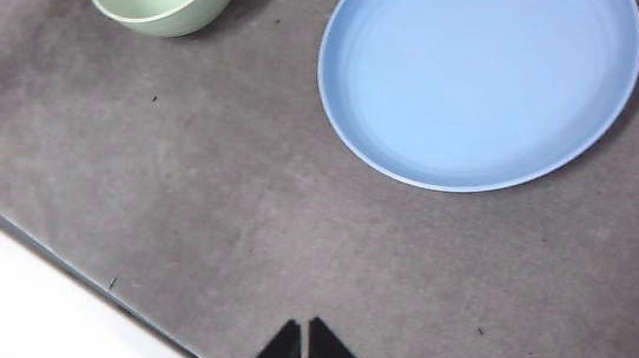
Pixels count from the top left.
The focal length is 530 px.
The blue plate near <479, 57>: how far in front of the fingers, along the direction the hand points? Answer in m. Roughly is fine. about 0.27 m
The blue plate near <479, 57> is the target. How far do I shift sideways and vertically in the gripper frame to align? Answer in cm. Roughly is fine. 12 cm to the right and 4 cm up
